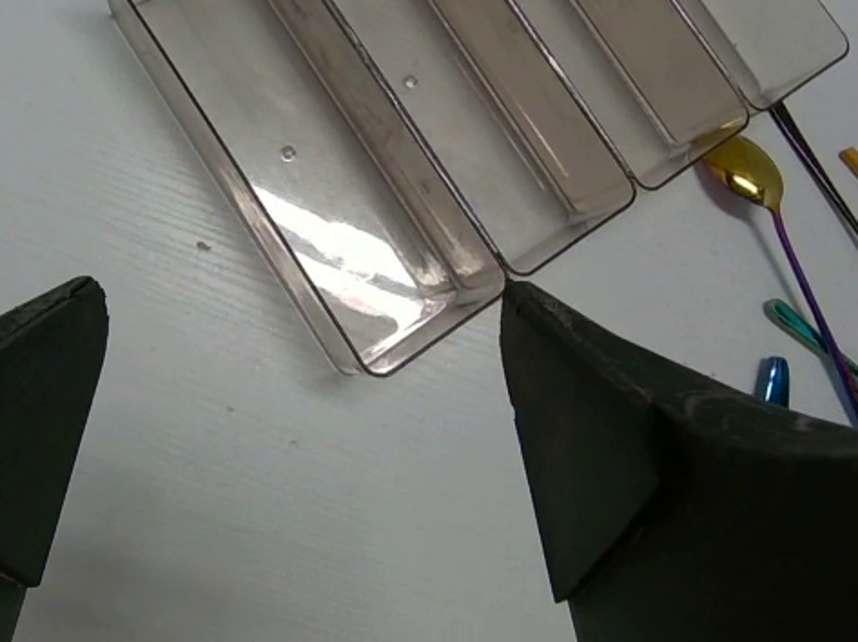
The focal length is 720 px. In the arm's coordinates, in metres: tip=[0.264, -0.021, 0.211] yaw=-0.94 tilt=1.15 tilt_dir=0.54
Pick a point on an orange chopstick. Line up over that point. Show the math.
Orange chopstick: pixel (853, 158)
Where the gripper would land: (228, 354)
Gap right in the image ≈ 0.367 m
Gap up in the image ≈ 0.122 m
Image right, in the arm's axes = (cos(yaw), sin(yaw)) = (cos(-0.94), sin(-0.94)) = (0.590, -0.808)
Image up, in the arm's axes = (-sin(yaw), cos(yaw)) = (0.808, 0.590)
Move = gap right × image right + gap up × image up = 0.367 × (0.590, -0.808) + 0.122 × (0.808, 0.590) = (0.315, -0.225) m
New position = tip + move = (0.264, -0.021) + (0.315, -0.225) = (0.579, -0.246) m
Distance to move = √(0.315² + (-0.225)²) = 0.387 m
Lined up before the move (within 0.02 m)? 0.387 ≥ 0.02, so no
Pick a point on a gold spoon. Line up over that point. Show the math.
Gold spoon: pixel (741, 164)
Where the gripper would land: (228, 354)
Gap right in the image ≈ 0.282 m
Gap up in the image ≈ 0.110 m
Image right, in the arm's axes = (cos(yaw), sin(yaw)) = (cos(-0.94), sin(-0.94)) = (0.590, -0.808)
Image up, in the arm's axes = (-sin(yaw), cos(yaw)) = (0.808, 0.590)
Move = gap right × image right + gap up × image up = 0.282 × (0.590, -0.808) + 0.110 × (0.808, 0.590) = (0.255, -0.163) m
New position = tip + move = (0.264, -0.021) + (0.255, -0.163) = (0.519, -0.184) m
Distance to move = √(0.255² + (-0.163)²) = 0.303 m
Lined up before the move (within 0.02 m)? 0.303 ≥ 0.02, so no
